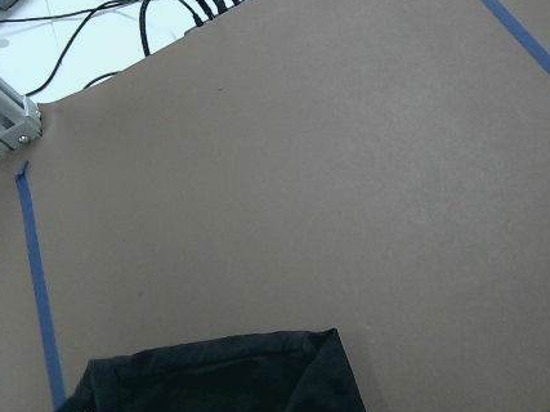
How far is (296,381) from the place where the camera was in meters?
0.357

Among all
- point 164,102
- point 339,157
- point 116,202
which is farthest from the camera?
point 164,102

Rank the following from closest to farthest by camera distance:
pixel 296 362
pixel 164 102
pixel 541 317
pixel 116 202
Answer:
pixel 541 317 → pixel 296 362 → pixel 116 202 → pixel 164 102

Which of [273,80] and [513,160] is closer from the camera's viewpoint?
[513,160]

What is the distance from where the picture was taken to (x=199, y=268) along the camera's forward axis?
41.8 cm

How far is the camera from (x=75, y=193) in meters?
0.486

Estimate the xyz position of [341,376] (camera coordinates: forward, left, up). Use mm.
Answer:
(343, -38, -97)

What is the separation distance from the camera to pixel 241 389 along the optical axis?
14.50 inches

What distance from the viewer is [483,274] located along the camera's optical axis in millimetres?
351

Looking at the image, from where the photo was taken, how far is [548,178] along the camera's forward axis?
36.3cm

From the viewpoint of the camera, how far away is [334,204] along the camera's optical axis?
40.5cm

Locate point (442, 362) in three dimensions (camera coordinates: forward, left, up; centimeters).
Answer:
(33.7, -9.5, -8.8)

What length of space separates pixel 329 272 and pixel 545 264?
13.0 cm

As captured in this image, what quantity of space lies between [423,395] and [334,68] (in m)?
0.249

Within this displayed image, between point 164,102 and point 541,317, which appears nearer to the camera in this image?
point 541,317

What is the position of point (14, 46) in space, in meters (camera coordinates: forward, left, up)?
(0.787, 0.340, 0.209)

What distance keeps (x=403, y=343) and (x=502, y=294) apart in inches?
2.52

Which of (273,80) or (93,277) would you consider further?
(273,80)

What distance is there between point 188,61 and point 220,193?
0.466 ft

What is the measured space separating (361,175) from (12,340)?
10.91 inches

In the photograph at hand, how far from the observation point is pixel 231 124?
0.466 m

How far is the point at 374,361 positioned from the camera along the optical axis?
351 millimetres

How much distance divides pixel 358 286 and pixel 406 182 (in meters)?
0.078
